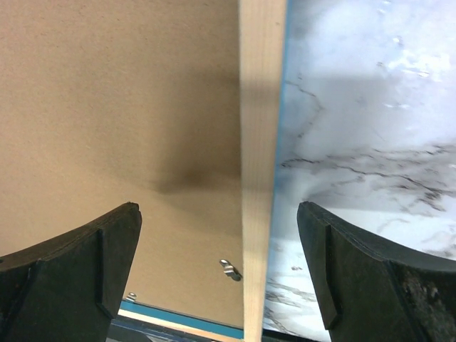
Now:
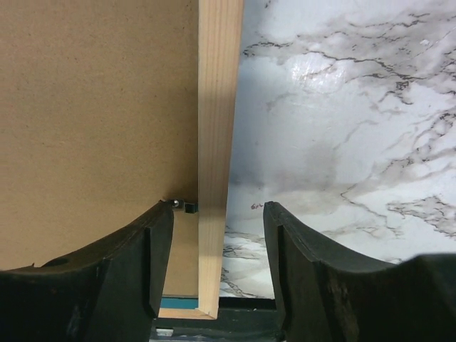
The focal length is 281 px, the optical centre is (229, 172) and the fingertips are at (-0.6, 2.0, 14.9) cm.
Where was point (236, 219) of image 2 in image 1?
[278, 275]
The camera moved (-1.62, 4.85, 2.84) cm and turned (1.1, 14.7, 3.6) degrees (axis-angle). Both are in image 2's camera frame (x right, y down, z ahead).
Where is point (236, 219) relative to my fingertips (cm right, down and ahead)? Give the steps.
Same point in image 1: (278, 275)
Lens distortion: small
Corrected for the turn = (278, 275) rotated by (-1.1, -14.7, -3.6) degrees = (212, 279)
Disparity in y = 279 - 219 = 60 px
Pixels from centre = 279 - 172 = 107 px
Depth = (focal length * move down - pixels from centre * move ahead) / disparity = (281 * 4.85 - 107 * 2.84) / 60 = (1362.85 - 303.88) / 60 = 1058.97 / 60 = 17.6 cm
Right of the camera = (x - centre x) * depth / focal length = (236 - 229) * 17.6 / 281 = 0.4 cm
Down from the camera = (y - centre y) * depth / focal length = (219 - 172) * 17.6 / 281 = 2.9 cm
Offset = (right, down, depth) - fingertips = (0.4, 2.9, 17.6) - (-0.6, 2.0, 14.9) = (1.0, 0.9, 2.7) cm
Between the fingers? no
